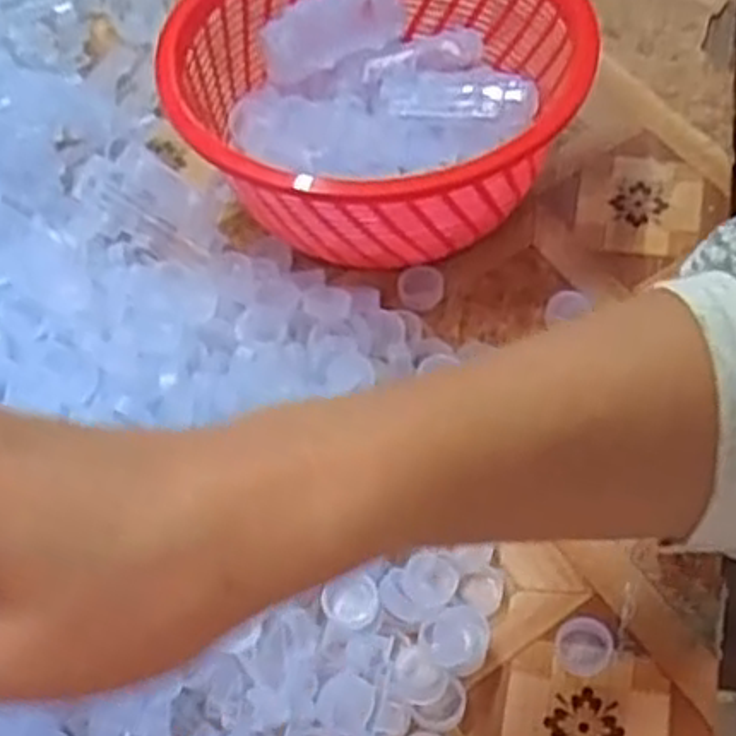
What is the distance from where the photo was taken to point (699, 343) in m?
0.294

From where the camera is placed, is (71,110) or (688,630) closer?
(688,630)

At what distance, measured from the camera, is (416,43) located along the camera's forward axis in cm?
52.6

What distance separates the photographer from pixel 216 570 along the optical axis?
0.229 m

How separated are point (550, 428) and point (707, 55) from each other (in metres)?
0.371

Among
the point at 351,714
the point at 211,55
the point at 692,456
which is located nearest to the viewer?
the point at 692,456

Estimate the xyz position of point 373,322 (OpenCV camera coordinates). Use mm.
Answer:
(3, -18, 460)

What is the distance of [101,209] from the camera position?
0.496 metres

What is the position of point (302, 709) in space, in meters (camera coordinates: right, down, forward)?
(-0.023, 0.116, 0.346)

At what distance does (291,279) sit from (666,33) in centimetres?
26.4

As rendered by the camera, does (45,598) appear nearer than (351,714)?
Yes

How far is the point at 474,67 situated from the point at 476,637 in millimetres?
284

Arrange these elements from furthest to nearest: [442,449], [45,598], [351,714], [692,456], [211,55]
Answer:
[211,55] > [351,714] > [692,456] > [442,449] > [45,598]

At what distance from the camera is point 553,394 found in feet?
0.895

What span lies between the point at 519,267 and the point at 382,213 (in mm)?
86

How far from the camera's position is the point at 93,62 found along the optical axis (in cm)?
60.1

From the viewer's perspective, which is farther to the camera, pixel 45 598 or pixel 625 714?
pixel 625 714

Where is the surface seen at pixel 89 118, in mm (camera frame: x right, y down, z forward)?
(-130, -114, 521)

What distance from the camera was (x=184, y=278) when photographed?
45.5cm

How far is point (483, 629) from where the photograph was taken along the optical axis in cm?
36.7

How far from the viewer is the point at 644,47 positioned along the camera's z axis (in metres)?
0.583

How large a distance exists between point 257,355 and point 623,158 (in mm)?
222

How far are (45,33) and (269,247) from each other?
190 millimetres
